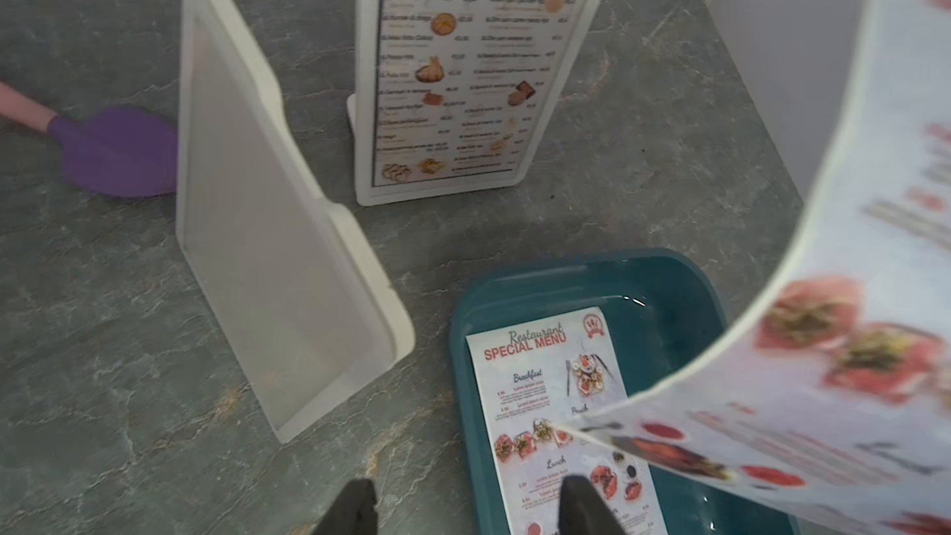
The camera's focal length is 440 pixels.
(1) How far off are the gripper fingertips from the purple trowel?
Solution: approx. 38.4 cm
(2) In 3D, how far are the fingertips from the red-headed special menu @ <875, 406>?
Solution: approx. 9.2 cm
